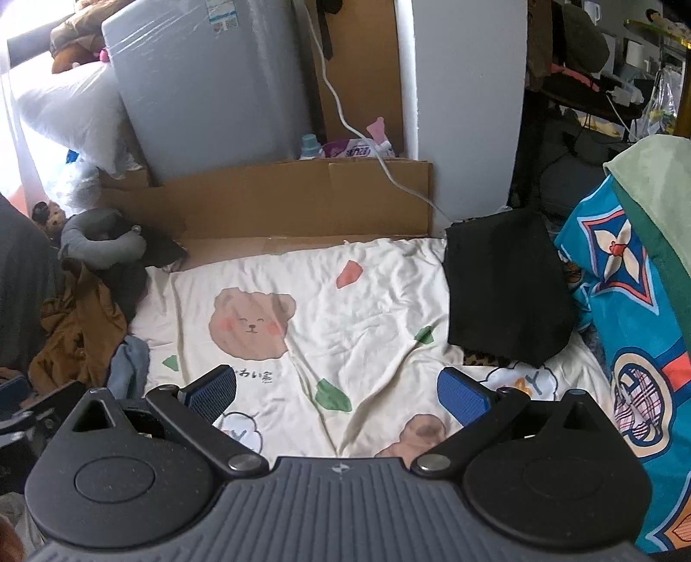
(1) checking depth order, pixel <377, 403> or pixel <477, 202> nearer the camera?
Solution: Pixel <377, 403>
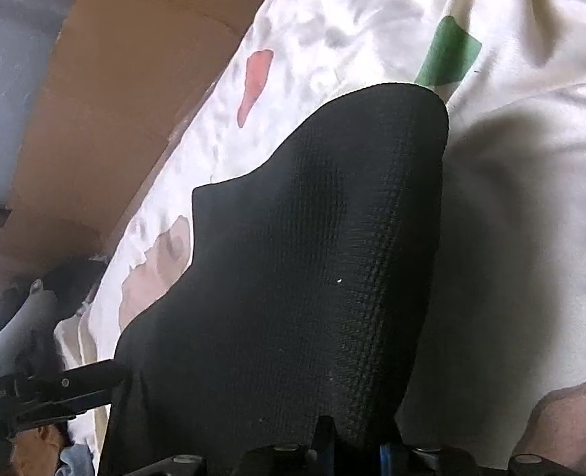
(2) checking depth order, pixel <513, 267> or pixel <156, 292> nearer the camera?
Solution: Pixel <513, 267>
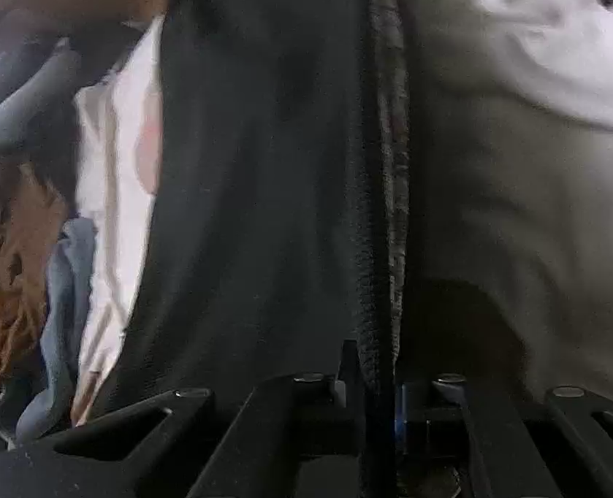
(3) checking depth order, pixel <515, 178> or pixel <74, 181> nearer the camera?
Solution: Pixel <515, 178>
